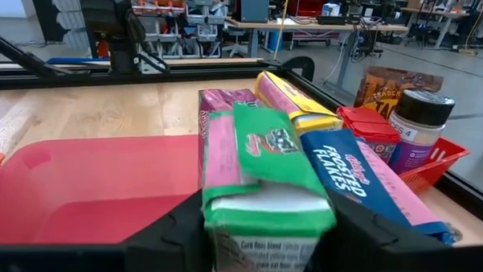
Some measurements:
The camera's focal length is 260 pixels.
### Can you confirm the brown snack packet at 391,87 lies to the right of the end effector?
yes

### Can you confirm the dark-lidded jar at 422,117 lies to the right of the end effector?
yes

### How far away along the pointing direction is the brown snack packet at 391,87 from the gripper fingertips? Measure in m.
approximately 0.198m

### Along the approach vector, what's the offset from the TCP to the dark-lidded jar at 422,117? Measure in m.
approximately 0.138m

